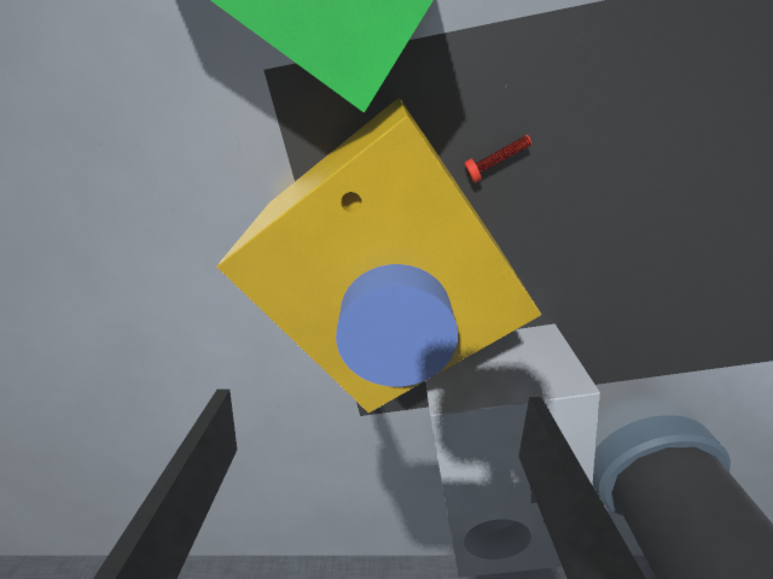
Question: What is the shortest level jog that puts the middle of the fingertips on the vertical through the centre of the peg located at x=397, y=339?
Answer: around 0.2 inches

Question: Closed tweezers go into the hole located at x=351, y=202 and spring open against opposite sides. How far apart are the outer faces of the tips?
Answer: around 0.3 inches

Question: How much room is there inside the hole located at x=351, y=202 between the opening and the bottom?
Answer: around 0.2 inches

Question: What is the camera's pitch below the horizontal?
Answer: around 62°

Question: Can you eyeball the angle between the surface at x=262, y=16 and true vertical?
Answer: around 90°

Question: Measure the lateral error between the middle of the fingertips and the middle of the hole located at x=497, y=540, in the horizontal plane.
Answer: around 7.4 inches

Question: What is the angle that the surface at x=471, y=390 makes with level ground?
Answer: around 90°

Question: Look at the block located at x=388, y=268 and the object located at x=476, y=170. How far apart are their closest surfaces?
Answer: around 0.3 inches

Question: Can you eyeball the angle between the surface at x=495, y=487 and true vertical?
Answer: around 90°

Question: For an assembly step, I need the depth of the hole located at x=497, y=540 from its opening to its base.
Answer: around 0.7 inches

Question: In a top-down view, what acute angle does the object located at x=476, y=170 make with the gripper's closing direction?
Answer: around 31°

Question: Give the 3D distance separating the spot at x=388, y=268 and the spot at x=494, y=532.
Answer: around 9.1 inches

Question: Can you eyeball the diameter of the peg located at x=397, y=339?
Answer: around 1.7 inches

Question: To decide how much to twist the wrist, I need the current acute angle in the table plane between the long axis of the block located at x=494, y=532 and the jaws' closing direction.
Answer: around 78°

